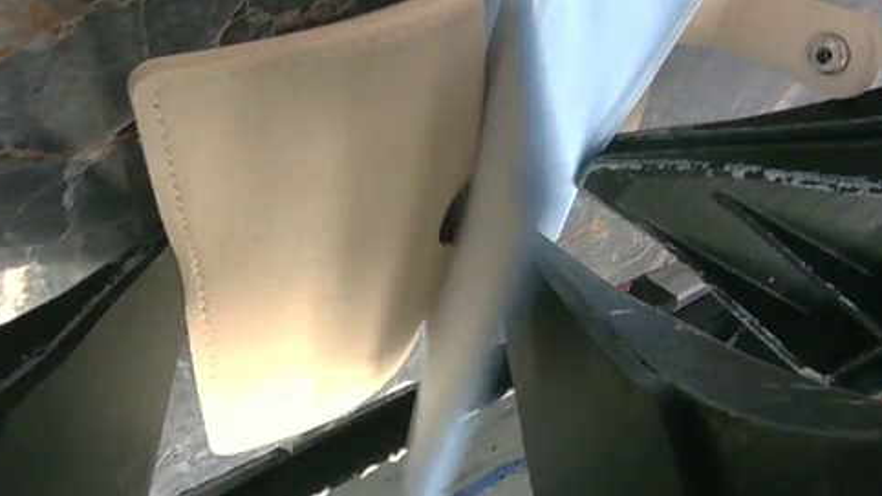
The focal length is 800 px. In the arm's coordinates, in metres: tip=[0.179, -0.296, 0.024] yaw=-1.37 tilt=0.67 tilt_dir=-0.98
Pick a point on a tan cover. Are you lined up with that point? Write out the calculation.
Tan cover: at (313, 200)
Where the gripper would land, going straight down: (318, 226)
Offset right in the picture ≈ -0.001 m
Offset up in the picture ≈ 0.007 m
Picture right, in the arm's axes = (cos(yaw), sin(yaw)) = (cos(-1.37), sin(-1.37)) = (0.199, -0.980)
Picture up, in the arm's axes = (-sin(yaw), cos(yaw)) = (0.980, 0.199)
Move = offset right × picture right + offset up × picture up = -0.001 × (0.199, -0.980) + 0.007 × (0.980, 0.199) = (0.007, 0.002) m
New position = tip + move = (0.179, -0.296) + (0.007, 0.002) = (0.186, -0.294) m
Length of the move = √(0.007² + 0.002²) = 0.007 m
Lined up (within 0.02 m)? 0.007 < 0.02, so yes
